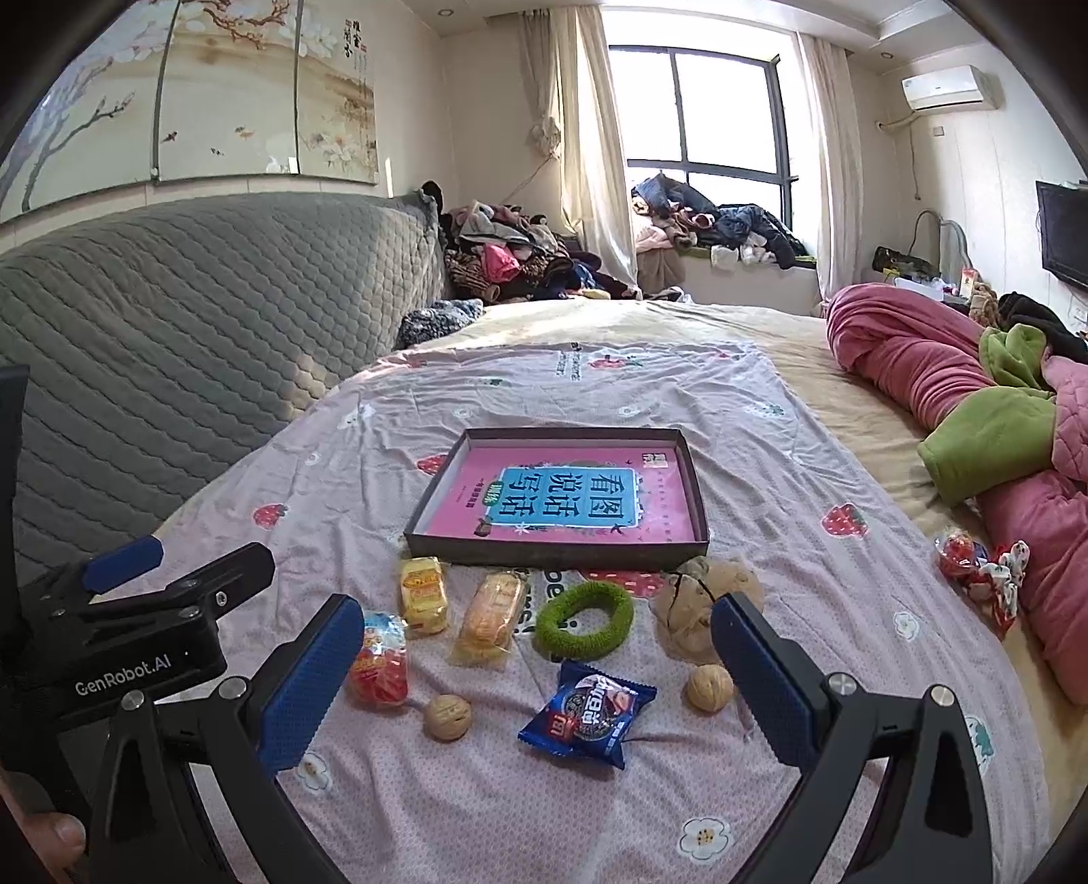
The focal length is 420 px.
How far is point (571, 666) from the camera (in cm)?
27.8
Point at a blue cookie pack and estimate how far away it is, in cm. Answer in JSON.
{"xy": [587, 711], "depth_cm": 23.4}
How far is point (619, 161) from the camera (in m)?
2.037
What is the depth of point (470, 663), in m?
0.301
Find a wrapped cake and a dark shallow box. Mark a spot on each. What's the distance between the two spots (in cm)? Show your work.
Wrapped cake: at (490, 615), depth ≈ 31.7 cm
Dark shallow box: at (555, 551), depth ≈ 38.8 cm
Offset across the image ≈ 6.6 cm
Depth offset = 38.8 - 31.7 = 7.1 cm
Distance = sqrt(offset across the image^2 + depth offset^2) = sqrt(6.6^2 + 7.1^2) = 9.7 cm
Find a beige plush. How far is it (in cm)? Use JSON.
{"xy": [693, 612], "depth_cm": 28.5}
